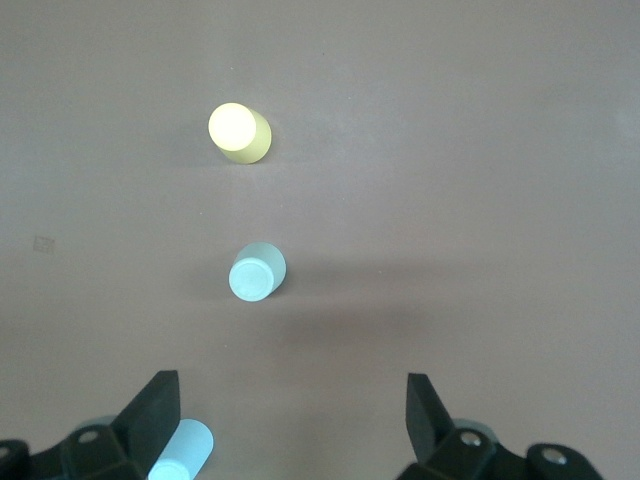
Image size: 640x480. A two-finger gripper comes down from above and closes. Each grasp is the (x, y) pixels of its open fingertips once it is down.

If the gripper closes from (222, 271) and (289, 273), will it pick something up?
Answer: Yes

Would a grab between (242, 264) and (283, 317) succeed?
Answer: No

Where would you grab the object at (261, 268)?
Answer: [[234, 253], [281, 290]]

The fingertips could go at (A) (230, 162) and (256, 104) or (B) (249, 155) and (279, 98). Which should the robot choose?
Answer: A

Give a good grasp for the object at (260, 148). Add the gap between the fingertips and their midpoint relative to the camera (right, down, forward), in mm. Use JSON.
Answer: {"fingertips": [[223, 159], [258, 104]], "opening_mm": 81, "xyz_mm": [-103, -137, 485]}

